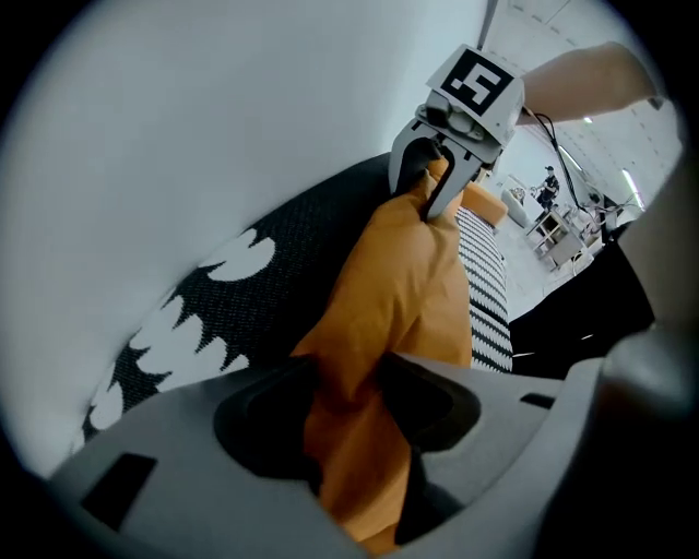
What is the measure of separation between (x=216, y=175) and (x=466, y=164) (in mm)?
222

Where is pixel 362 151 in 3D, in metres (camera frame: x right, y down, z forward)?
(0.022, -0.184, 0.202)

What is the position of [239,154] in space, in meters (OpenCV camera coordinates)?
(-0.068, -0.079, 0.079)

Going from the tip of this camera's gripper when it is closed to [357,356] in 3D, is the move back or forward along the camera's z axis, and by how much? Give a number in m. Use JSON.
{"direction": "back", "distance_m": 0.021}

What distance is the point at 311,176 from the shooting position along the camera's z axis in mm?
146

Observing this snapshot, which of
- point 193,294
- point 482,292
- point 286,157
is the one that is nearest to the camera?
point 193,294

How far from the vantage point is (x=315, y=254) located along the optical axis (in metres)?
0.12

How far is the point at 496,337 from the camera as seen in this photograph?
0.42 m

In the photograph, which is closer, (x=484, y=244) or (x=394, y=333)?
(x=394, y=333)

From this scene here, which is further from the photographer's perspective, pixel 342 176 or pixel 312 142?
pixel 342 176

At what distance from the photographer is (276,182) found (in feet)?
0.38

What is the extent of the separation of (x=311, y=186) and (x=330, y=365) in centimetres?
15.9

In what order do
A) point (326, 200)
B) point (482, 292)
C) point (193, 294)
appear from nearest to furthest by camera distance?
1. point (193, 294)
2. point (326, 200)
3. point (482, 292)

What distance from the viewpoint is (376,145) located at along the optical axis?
0.761ft

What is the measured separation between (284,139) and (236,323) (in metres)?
0.14

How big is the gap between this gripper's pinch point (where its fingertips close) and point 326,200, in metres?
0.14

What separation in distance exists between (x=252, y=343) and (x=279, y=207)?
0.10m

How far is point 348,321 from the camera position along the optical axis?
0.10 metres

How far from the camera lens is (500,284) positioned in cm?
56.9

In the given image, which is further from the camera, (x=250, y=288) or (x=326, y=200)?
(x=326, y=200)

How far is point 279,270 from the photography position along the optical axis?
0.10 metres

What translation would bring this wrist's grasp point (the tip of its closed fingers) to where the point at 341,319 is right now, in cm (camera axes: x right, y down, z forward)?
(-1.1, -2.8, -1.2)

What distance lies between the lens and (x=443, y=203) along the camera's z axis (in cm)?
16.5

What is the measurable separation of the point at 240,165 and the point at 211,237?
0.167 feet

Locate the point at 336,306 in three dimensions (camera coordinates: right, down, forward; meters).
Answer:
(-0.006, 0.017, 0.102)

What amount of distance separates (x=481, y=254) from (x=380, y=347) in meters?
0.83

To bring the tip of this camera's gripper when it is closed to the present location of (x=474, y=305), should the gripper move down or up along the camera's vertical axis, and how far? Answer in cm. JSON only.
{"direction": "down", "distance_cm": 4.0}
